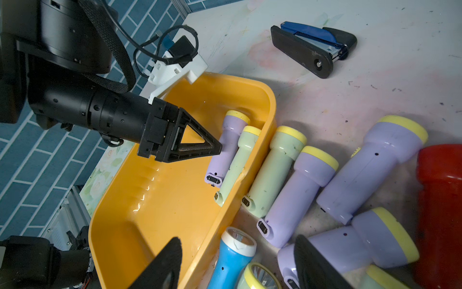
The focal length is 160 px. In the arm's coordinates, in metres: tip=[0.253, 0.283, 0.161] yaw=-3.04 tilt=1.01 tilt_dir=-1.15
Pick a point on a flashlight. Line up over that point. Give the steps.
Flashlight: at (397, 136)
Spot straight below the gripper: (279, 241)
Error right in the image ≈ 0.133 m
Error up in the image ≈ 0.090 m
Image right, in the arm's axes = (cos(yaw), sin(yaw)) = (cos(-3.04), sin(-3.04)) = (-0.995, -0.101)
Image up, in the arm's axes = (-sin(yaw), cos(yaw)) = (0.101, -0.995)
Move = error right × image right + error up × image up = 0.133 × (-0.995, -0.101) + 0.090 × (0.101, -0.995) = (-0.123, -0.103) m
New position = tip + move = (0.253, 0.283) + (-0.123, -0.103) = (0.130, 0.180) m
Distance to move = √((-0.123)² + (-0.103)²) = 0.160 m
Lined up before the move (within 0.02 m)? 0.160 ≥ 0.02, so no
